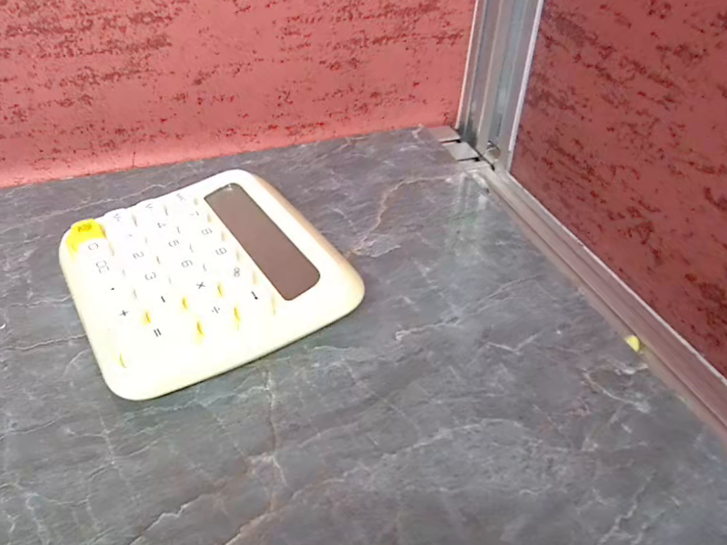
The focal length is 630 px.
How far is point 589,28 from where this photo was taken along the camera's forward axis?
43.1 centimetres

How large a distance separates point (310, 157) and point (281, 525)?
0.264 m

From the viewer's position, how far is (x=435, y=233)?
377 mm

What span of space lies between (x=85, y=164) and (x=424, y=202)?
0.815 feet

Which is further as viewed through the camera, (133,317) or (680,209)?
(680,209)

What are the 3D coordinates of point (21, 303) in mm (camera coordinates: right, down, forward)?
(-183, 16, 307)

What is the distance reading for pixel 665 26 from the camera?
0.379 metres

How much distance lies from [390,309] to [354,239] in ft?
0.194

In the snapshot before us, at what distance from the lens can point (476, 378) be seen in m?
0.293

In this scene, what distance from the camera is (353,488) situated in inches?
9.61

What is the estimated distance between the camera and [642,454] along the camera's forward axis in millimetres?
272

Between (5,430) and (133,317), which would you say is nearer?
(5,430)

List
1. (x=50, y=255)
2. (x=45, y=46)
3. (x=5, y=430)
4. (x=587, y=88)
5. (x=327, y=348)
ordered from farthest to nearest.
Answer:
(x=587, y=88) → (x=45, y=46) → (x=50, y=255) → (x=327, y=348) → (x=5, y=430)

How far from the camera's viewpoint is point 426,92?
1.683ft

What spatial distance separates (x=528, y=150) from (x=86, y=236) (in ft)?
1.109

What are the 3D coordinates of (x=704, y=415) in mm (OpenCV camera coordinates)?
(132, 54, 290)

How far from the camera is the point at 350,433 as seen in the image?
0.864ft

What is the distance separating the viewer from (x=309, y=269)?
0.303 m

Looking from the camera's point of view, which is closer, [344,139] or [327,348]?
[327,348]

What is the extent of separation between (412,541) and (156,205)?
21.1 cm

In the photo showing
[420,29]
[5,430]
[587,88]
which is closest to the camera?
[5,430]

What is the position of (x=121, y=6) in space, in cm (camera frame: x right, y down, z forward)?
(-16.0, -16.5, 38.9)

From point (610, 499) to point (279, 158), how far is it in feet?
0.906
